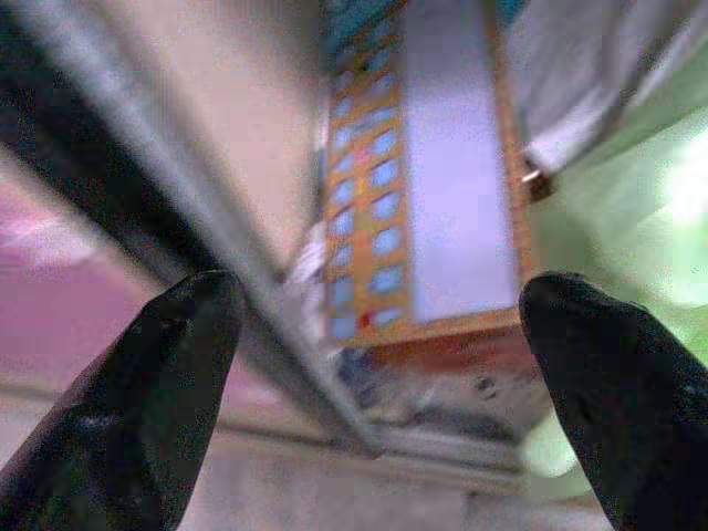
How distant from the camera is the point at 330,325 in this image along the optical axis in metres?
0.401

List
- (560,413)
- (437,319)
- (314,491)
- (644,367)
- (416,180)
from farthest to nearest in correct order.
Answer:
(314,491)
(416,180)
(437,319)
(560,413)
(644,367)

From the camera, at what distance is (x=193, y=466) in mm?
75

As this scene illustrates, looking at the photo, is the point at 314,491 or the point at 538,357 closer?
the point at 538,357

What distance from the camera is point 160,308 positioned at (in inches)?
2.93

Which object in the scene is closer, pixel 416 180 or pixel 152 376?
pixel 152 376

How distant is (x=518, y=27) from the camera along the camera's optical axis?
38.6 centimetres

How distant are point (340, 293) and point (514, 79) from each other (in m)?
0.241

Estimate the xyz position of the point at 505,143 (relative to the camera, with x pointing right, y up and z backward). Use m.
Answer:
(0.117, 0.095, -0.349)

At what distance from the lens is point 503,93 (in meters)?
0.367

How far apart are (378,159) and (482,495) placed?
1.602 feet

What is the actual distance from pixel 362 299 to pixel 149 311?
318 mm

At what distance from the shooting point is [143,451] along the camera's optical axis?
0.058 metres

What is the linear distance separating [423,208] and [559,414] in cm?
31.0

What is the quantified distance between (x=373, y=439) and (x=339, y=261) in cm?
25.3

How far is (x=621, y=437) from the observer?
0.215ft

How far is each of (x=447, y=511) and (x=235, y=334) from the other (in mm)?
624

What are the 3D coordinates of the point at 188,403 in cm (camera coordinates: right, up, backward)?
(-2.7, -2.2, -7.1)

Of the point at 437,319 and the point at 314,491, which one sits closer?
the point at 437,319

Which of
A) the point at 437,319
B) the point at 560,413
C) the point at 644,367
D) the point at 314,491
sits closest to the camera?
the point at 644,367

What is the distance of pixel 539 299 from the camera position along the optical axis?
9.2 cm

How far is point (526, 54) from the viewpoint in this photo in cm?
37.5

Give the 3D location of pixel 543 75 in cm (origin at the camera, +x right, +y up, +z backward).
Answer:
(15.3, 15.3, -35.8)
